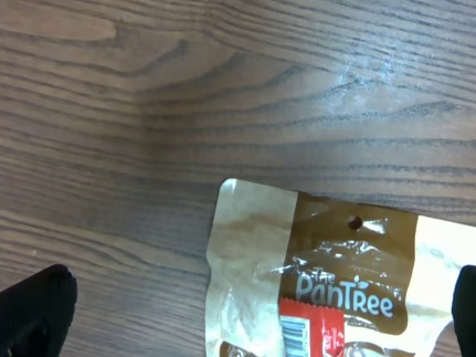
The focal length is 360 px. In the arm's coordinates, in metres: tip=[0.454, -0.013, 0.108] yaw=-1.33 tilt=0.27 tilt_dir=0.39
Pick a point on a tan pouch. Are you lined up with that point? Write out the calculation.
Tan pouch: pixel (363, 259)
Going straight down, the gripper lands at: (265, 182)
Offset right in the image ≈ 0.054 m
Offset up in the image ≈ -0.038 m
Image right, in the arm's axes = (cos(yaw), sin(yaw)) = (cos(-1.33), sin(-1.33)) = (0.238, -0.971)
Image up, in the arm's axes = (-sin(yaw), cos(yaw)) = (0.971, 0.238)
Move = offset right × image right + offset up × image up = 0.054 × (0.238, -0.971) + (-0.038) × (0.971, 0.238) = (-0.024, -0.061) m
Target = tip + move = (0.454, -0.013) + (-0.024, -0.061) = (0.430, -0.074) m
Length of the move = √((-0.024)² + (-0.061)²) = 0.066 m
Lined up (within 0.02 m)? 0.066 ≥ 0.02, so no
